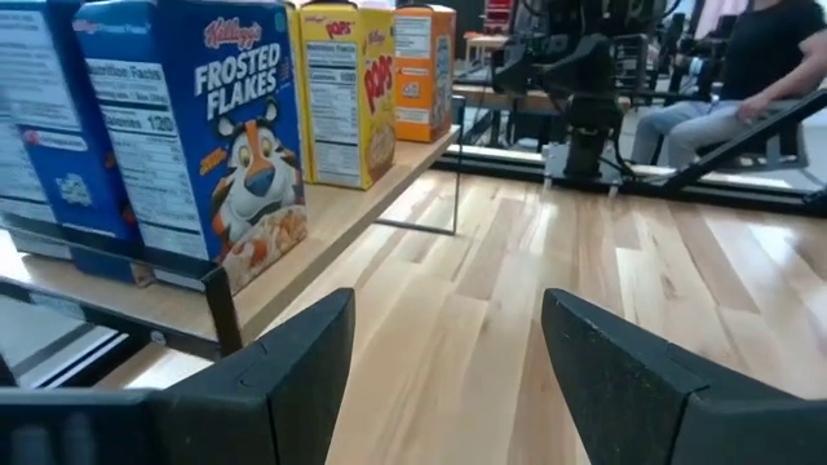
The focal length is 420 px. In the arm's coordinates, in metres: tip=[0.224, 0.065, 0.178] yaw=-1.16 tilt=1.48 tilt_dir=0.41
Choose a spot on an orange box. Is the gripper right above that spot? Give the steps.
Orange box: pixel (427, 21)
Going straight down, the gripper lands: below the image
Offset right in the image ≈ 0.000 m
Offset up in the image ≈ 0.331 m
Image right, in the arm's axes = (cos(yaw), sin(yaw)) = (cos(-1.16), sin(-1.16)) = (0.399, -0.917)
Image up, in the arm's axes = (-sin(yaw), cos(yaw)) = (0.917, 0.399)
Move = offset right × image right + offset up × image up = 0.000 × (0.399, -0.917) + 0.331 × (0.917, 0.399) = (0.304, 0.132) m
Target = tip + move = (0.224, 0.065) + (0.304, 0.132) = (0.528, 0.197) m
Length of the move = √(0.304² + 0.132²) = 0.331 m
Lined up (within 0.02 m)? 0.331 ≥ 0.02, so no
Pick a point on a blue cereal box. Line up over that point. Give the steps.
Blue cereal box: pixel (190, 63)
Going straight down, the gripper lands: below the image
Offset right in the image ≈ -0.091 m
Offset up in the image ≈ 0.070 m
Image right, in the arm's axes = (cos(yaw), sin(yaw)) = (cos(-1.16), sin(-1.16)) = (0.399, -0.917)
Image up, in the arm's axes = (-sin(yaw), cos(yaw)) = (0.917, 0.399)
Move = offset right × image right + offset up × image up = -0.091 × (0.399, -0.917) + 0.070 × (0.917, 0.399) = (0.028, 0.111) m
Target = tip + move = (0.224, 0.065) + (0.028, 0.111) = (0.252, 0.176) m
Length of the move = √(0.028² + 0.111²) = 0.114 m
Already lined up (within 0.02 m)? 0.114 ≥ 0.02, so no
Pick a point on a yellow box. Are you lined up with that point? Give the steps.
Yellow box: pixel (345, 27)
Going straight down, the gripper lands: below the image
Offset right in the image ≈ -0.054 m
Offset up in the image ≈ 0.200 m
Image right, in the arm's axes = (cos(yaw), sin(yaw)) = (cos(-1.16), sin(-1.16)) = (0.399, -0.917)
Image up, in the arm's axes = (-sin(yaw), cos(yaw)) = (0.917, 0.399)
Move = offset right × image right + offset up × image up = -0.054 × (0.399, -0.917) + 0.200 × (0.917, 0.399) = (0.162, 0.129) m
Target = tip + move = (0.224, 0.065) + (0.162, 0.129) = (0.386, 0.194) m
Length of the move = √(0.162² + 0.129²) = 0.207 m
Lined up (within 0.02 m)? 0.207 ≥ 0.02, so no
